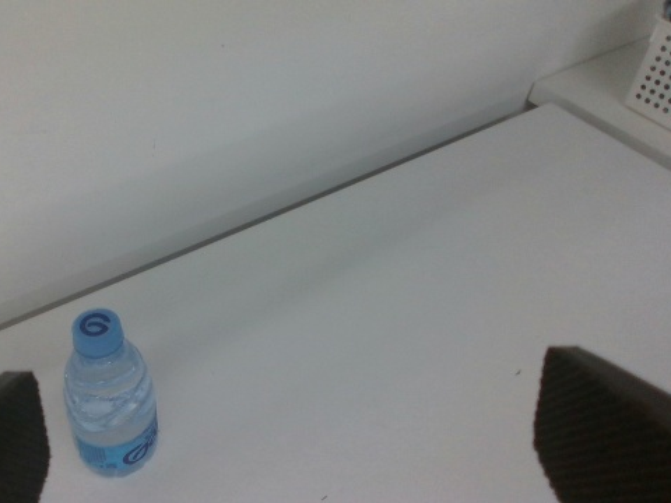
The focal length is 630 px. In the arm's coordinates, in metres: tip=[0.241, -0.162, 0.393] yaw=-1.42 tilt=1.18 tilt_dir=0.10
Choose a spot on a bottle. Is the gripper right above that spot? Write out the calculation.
Bottle: pixel (111, 393)
Spot straight below the gripper: below the picture
Gap right in the picture ≈ -0.086 m
Gap up in the picture ≈ 0.190 m
Picture right, in the arm's axes = (cos(yaw), sin(yaw)) = (cos(-1.42), sin(-1.42)) = (0.150, -0.989)
Picture up, in the arm's axes = (-sin(yaw), cos(yaw)) = (0.989, 0.150)
Move = gap right × picture right + gap up × picture up = -0.086 × (0.150, -0.989) + 0.190 × (0.989, 0.150) = (0.175, 0.114) m
Target = tip + move = (0.241, -0.162) + (0.175, 0.114) = (0.416, -0.048) m
Distance to move = √(0.175² + 0.114²) = 0.209 m
Lined up (within 0.02 m)? 0.209 ≥ 0.02, so no
